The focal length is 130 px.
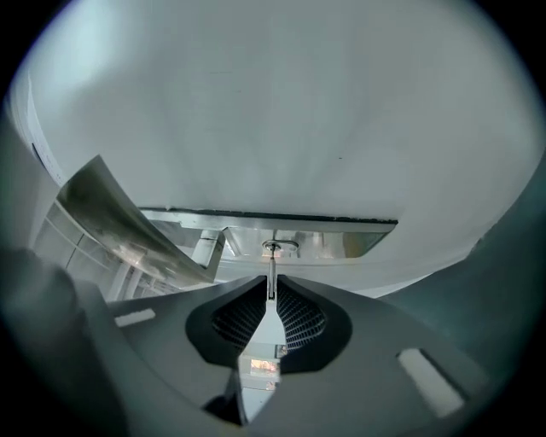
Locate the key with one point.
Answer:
[272,280]

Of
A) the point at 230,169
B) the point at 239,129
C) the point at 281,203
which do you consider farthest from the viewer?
the point at 281,203

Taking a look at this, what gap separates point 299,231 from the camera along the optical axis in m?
0.132

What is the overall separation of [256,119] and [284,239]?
0.113m

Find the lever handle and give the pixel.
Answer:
(119, 226)

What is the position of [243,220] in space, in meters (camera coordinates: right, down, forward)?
(-0.030, 0.004, 0.128)

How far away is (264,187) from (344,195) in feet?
0.225

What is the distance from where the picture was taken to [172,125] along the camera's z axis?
64 mm

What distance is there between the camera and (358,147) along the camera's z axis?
70mm

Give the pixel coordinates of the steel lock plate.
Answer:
(341, 242)

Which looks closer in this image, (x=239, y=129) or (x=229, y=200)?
(x=239, y=129)

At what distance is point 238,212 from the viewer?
0.422ft

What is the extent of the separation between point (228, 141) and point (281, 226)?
0.301ft

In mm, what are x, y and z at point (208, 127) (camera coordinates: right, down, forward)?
(-41, -57, 67)

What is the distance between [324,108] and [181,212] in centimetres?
15.8

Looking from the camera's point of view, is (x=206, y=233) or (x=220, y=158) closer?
(x=220, y=158)

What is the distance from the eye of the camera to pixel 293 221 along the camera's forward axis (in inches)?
5.22

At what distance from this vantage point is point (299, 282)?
0.284 feet

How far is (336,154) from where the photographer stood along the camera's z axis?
0.253ft

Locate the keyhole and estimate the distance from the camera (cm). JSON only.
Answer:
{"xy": [271, 248], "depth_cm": 15.1}

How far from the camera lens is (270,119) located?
0.064 m
